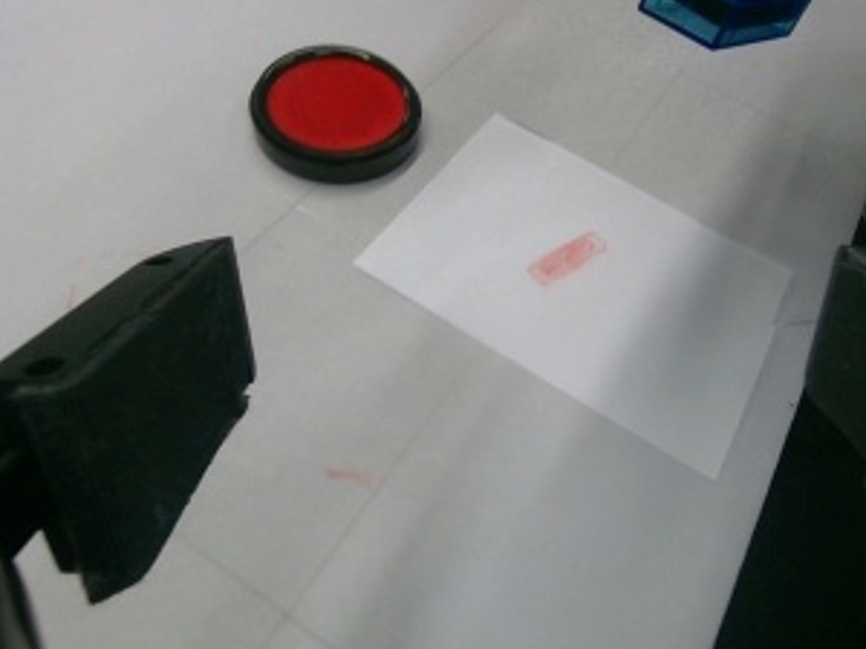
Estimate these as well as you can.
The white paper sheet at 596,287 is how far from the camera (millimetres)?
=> 241 mm
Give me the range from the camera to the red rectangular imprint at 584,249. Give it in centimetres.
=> 25.0 cm
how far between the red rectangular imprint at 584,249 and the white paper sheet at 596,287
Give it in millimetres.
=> 18 mm
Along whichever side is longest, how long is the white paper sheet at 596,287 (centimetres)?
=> 14.7 cm
